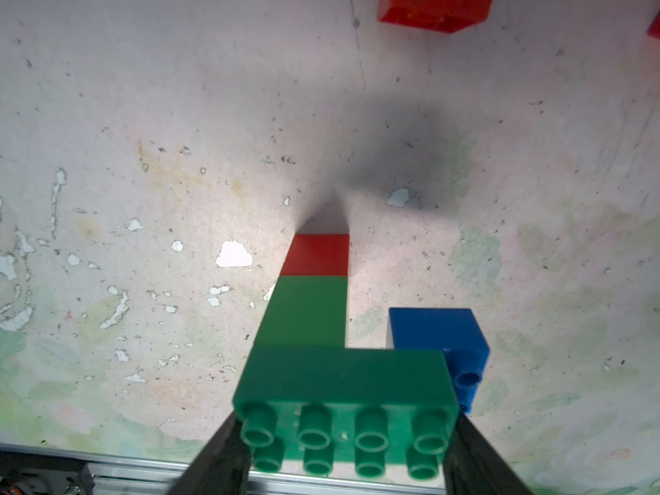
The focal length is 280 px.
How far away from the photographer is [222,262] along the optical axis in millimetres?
171

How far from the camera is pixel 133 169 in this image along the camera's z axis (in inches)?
5.70

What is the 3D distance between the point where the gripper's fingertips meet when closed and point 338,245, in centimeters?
7.8

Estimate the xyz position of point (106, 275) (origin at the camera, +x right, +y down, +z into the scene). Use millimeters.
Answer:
(-137, 16, 175)

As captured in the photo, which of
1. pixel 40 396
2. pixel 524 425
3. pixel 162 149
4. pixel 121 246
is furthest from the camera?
pixel 524 425

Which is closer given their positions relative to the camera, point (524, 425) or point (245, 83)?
point (245, 83)

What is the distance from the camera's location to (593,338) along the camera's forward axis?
202 mm

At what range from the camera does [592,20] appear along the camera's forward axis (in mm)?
115

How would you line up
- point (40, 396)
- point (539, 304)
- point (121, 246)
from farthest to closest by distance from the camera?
point (40, 396) → point (539, 304) → point (121, 246)

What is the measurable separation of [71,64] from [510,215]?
0.729 feet

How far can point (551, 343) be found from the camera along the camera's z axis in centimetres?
20.5

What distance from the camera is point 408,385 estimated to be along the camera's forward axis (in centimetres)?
7.2

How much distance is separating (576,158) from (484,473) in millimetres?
152

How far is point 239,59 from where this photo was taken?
4.84 inches

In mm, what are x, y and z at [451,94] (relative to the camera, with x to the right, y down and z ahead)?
(56, -65, 128)

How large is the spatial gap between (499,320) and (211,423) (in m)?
0.256

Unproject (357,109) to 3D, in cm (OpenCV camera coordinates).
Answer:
(1.3, -6.0, 13.1)

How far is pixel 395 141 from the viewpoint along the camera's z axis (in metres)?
0.138

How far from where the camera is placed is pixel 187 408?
0.241 meters

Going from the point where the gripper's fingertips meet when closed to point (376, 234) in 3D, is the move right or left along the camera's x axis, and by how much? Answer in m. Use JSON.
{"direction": "right", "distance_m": 0.024}

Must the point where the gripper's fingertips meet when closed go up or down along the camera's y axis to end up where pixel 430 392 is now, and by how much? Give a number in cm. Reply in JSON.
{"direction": "up", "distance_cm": 1.8}

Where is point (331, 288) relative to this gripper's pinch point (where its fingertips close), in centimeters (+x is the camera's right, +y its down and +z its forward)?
(-0.3, -3.7, 2.2)

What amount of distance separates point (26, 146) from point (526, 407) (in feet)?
1.269

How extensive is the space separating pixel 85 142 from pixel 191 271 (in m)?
0.077

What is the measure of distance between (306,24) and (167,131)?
0.078 meters

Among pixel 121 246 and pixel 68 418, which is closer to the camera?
pixel 121 246

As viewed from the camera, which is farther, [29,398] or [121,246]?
[29,398]
